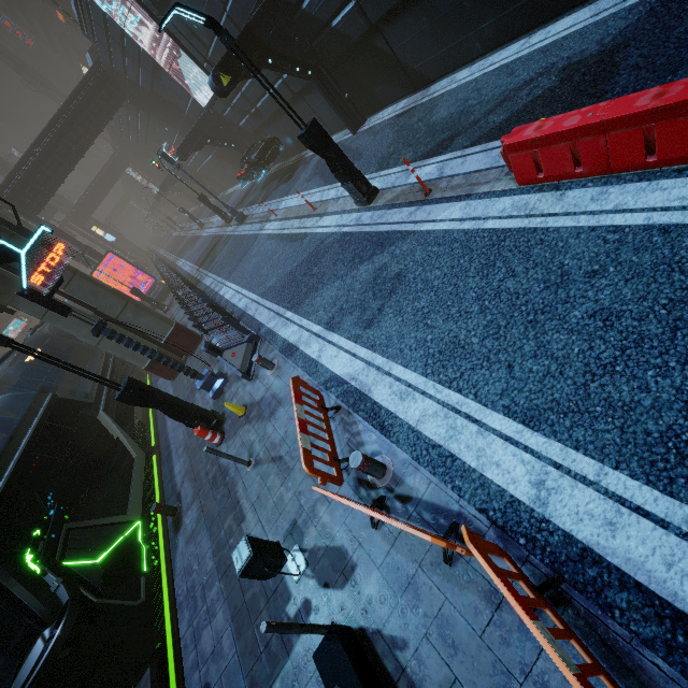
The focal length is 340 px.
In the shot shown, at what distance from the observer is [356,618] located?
161 inches

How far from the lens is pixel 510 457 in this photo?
12.5 ft

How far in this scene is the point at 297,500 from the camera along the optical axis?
5770 millimetres

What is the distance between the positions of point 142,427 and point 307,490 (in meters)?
10.6

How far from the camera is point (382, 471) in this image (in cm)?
477

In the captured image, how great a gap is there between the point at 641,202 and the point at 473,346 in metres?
2.63

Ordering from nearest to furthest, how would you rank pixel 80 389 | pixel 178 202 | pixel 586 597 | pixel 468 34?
pixel 586 597 → pixel 468 34 → pixel 80 389 → pixel 178 202

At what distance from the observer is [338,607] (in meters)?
4.31

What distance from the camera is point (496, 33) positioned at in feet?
28.8

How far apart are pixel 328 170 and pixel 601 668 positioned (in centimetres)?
1527

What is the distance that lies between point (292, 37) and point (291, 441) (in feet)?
44.4

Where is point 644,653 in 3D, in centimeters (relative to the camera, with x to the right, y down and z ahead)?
(219, 226, 251)

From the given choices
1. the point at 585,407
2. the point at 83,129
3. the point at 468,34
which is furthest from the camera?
the point at 83,129

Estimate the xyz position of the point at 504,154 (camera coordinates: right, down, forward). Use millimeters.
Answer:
(2674, -3156, 5723)

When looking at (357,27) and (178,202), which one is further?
(178,202)

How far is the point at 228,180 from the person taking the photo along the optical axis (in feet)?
108

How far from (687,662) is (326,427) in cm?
434

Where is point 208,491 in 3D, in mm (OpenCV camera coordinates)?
(-3127, 3399, 7910)

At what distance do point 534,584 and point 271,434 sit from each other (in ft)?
17.4

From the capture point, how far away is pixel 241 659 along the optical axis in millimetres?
4934

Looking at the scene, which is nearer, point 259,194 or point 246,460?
point 246,460

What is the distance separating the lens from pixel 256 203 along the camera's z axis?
835 inches

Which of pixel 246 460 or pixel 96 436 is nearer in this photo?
pixel 246 460
